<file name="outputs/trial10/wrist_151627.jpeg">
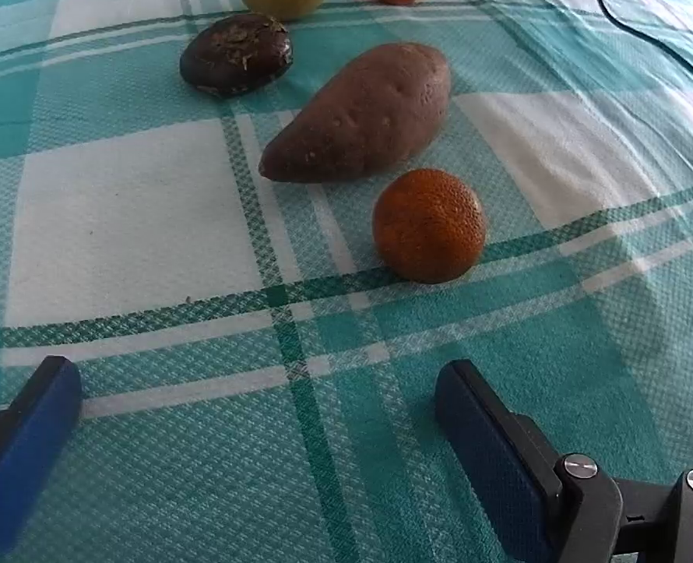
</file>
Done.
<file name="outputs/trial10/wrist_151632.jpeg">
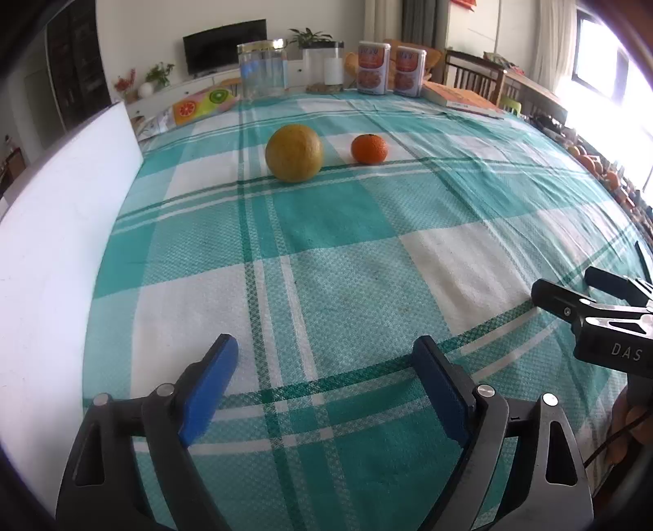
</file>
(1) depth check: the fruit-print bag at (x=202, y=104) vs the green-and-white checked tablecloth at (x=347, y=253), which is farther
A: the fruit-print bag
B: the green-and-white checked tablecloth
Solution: A: the fruit-print bag
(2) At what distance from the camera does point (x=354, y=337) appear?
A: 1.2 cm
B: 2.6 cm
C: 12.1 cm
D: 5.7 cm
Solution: C: 12.1 cm
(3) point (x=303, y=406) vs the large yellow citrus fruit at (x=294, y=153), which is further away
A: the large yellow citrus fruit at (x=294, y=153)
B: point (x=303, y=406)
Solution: A: the large yellow citrus fruit at (x=294, y=153)
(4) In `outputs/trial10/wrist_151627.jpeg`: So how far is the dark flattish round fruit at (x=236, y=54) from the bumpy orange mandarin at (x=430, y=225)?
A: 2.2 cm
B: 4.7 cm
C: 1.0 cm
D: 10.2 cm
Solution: D: 10.2 cm
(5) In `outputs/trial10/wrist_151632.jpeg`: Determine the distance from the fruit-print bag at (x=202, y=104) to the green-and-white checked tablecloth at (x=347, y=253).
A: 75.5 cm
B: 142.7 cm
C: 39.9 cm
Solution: C: 39.9 cm
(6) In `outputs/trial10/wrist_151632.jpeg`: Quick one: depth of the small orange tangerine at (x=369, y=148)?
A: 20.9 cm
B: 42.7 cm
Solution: A: 20.9 cm
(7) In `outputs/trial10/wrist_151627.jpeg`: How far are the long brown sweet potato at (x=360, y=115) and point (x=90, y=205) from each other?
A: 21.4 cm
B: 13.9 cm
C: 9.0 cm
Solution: C: 9.0 cm
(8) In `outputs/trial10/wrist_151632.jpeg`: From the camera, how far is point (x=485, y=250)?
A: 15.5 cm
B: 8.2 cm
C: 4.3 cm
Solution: A: 15.5 cm
